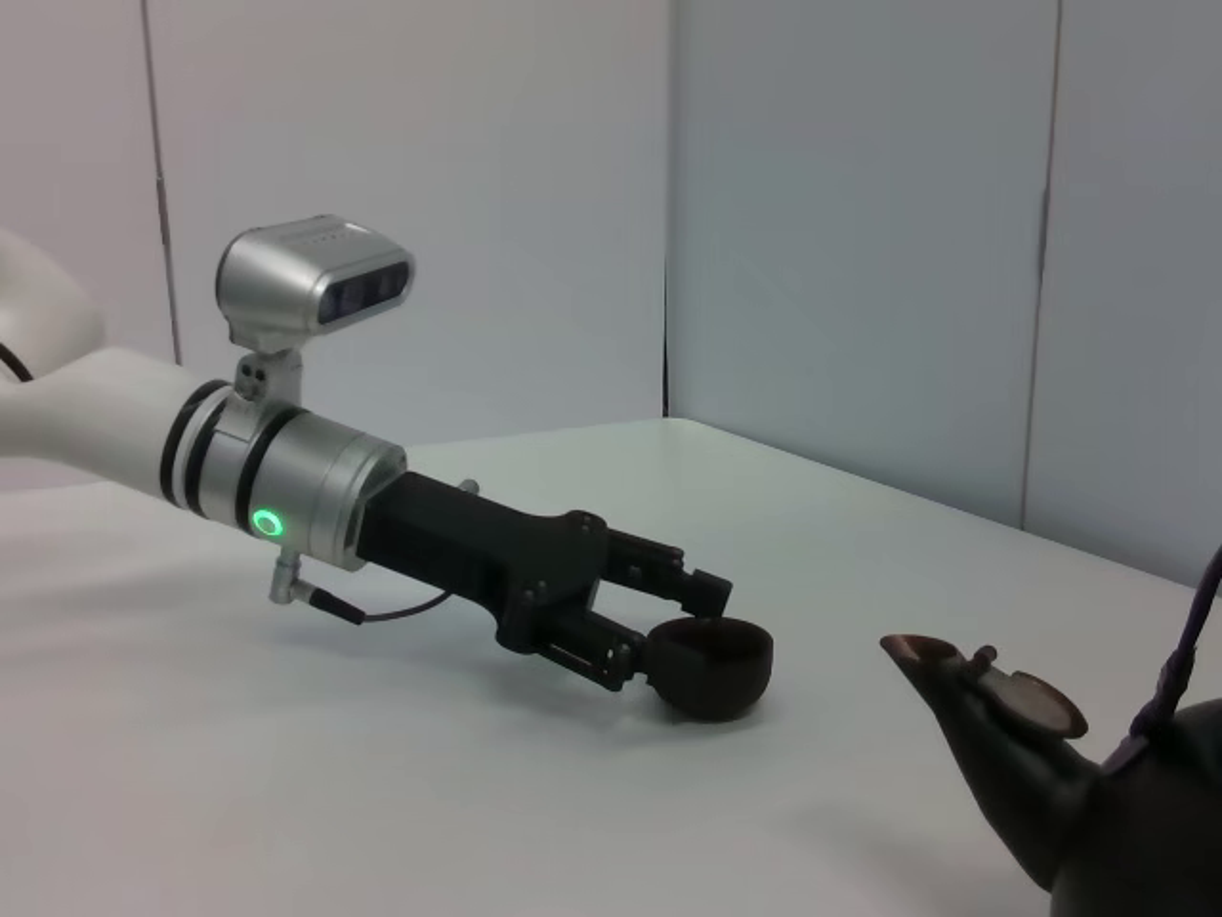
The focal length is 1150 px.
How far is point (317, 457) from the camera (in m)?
0.451
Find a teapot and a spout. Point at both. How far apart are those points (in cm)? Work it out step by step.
Teapot: at (1117, 835), depth ≈ 26.0 cm
Spout: at (1028, 782), depth ≈ 28.1 cm
Gap across the image ≈ 1.4 cm
Depth gap = 28.1 - 26.0 = 2.1 cm
Total distance = sqrt(gap across the image^2 + depth gap^2) = sqrt(1.4^2 + 2.1^2) = 2.5 cm
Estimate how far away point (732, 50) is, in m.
0.886
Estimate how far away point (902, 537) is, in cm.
69.1
